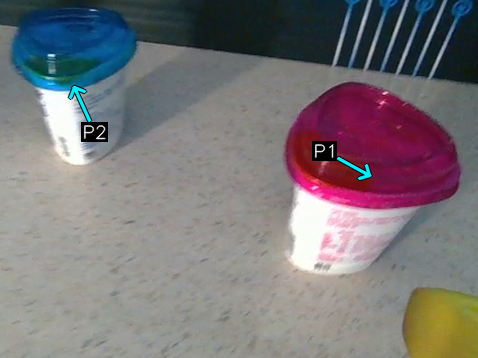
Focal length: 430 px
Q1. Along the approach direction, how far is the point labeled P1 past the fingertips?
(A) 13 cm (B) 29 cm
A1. (A) 13 cm

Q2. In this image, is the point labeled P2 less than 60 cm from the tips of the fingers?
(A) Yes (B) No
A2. (A) Yes

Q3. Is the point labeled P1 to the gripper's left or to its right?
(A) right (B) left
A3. (A) right

